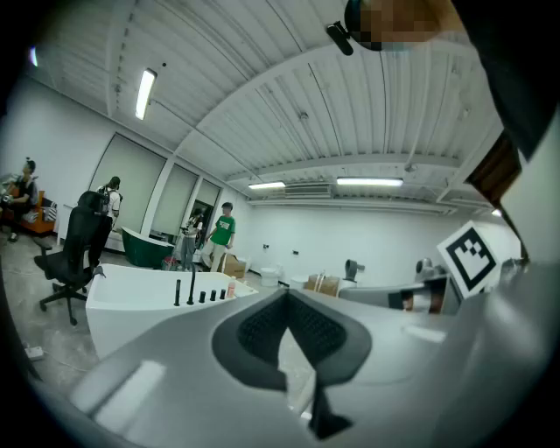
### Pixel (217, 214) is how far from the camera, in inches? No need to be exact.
150 in.

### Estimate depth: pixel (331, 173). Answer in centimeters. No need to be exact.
260 cm.

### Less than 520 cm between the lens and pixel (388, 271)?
Yes.

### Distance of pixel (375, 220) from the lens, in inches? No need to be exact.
113 in.

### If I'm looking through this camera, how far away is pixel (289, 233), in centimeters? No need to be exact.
394 cm.

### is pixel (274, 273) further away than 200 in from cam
No.

